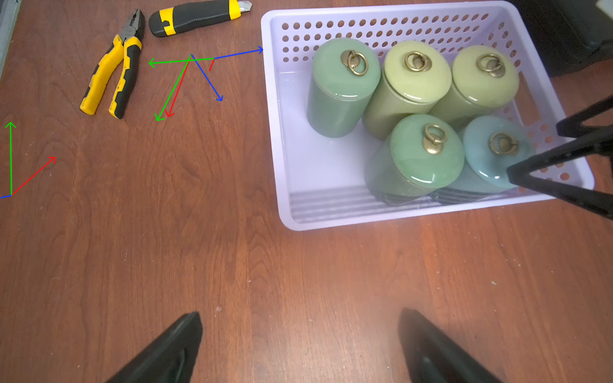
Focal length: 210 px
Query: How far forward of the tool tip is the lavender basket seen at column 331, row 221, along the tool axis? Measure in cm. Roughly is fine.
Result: 11 cm
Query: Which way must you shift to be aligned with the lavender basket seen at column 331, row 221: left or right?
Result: Right
